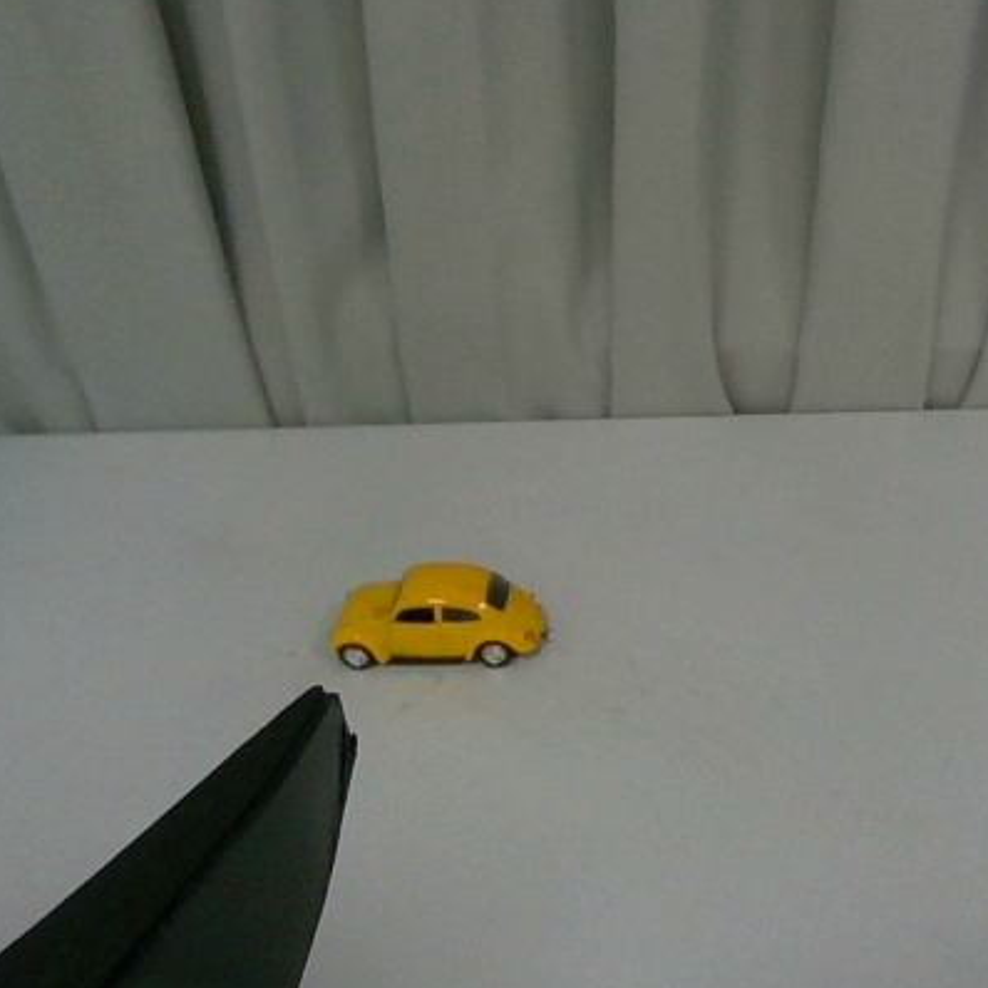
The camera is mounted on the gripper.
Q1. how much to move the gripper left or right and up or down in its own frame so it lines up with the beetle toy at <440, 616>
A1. Move the gripper 3.6 inches to the left and 8.5 inches down.

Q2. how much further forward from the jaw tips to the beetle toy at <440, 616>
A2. Close to 11.2 inches.

